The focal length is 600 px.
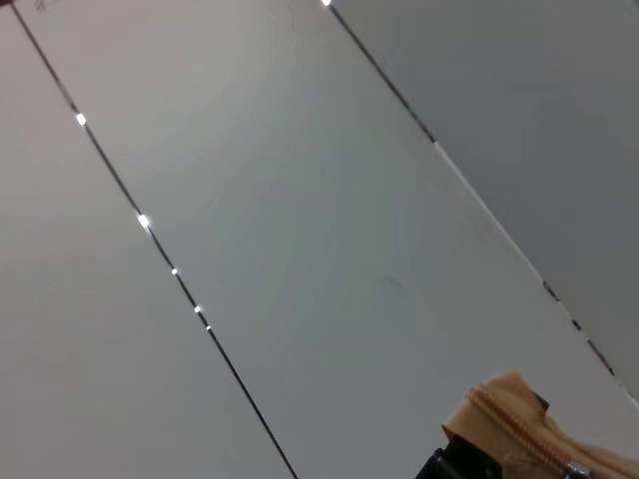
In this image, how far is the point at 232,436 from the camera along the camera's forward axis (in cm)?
77.1

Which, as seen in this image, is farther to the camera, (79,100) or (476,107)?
(79,100)

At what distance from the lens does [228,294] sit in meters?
0.818

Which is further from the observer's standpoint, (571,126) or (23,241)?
(23,241)

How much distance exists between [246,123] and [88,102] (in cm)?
23.3

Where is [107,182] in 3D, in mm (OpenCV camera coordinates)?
(-309, -83, 858)

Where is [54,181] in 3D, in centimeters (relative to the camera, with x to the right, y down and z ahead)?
(-38.1, -8.4, 85.5)

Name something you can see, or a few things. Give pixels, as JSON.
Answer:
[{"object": "zipper", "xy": [519, 423]}]

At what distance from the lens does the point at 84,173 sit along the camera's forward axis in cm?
86.1

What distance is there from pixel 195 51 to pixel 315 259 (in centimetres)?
37.0

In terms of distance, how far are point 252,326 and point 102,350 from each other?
19.6cm

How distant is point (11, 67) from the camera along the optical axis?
35.46 inches

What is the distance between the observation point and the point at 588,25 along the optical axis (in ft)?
2.019

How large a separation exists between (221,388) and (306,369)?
0.112 metres

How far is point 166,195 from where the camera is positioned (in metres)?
0.854

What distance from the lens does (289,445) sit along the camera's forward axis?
30.27 inches

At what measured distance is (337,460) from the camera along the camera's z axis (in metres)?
0.766

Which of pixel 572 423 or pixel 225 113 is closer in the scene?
pixel 572 423
